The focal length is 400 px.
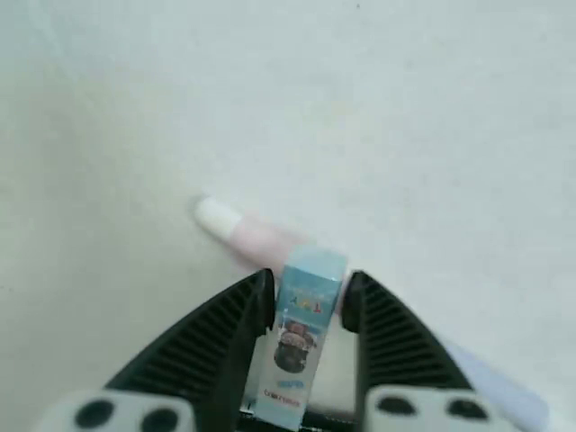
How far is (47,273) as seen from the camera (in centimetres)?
15.4

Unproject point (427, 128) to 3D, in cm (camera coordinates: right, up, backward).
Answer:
(4.4, 2.9, -13.6)

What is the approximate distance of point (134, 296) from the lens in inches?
5.97

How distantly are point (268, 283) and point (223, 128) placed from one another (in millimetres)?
56

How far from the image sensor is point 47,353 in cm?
15.8

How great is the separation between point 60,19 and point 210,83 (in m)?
0.06

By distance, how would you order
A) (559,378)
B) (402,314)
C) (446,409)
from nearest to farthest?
(446,409) < (402,314) < (559,378)

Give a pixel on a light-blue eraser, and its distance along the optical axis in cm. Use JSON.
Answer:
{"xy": [301, 342], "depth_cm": 13.0}

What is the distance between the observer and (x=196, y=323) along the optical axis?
10.4 centimetres

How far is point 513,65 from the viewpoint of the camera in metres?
0.13

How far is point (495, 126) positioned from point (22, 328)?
18.8 centimetres

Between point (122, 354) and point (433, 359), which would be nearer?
point (433, 359)

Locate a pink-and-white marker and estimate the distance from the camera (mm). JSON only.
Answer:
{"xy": [244, 229], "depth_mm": 145}

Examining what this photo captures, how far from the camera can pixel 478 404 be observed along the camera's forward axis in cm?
7.6

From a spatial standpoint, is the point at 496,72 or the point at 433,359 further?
the point at 496,72

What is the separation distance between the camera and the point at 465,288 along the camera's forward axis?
0.14m

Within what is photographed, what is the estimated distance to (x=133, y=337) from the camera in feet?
0.51

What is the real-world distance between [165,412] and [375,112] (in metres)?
0.11

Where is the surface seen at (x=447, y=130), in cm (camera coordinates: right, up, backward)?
(5.0, 2.9, -13.5)
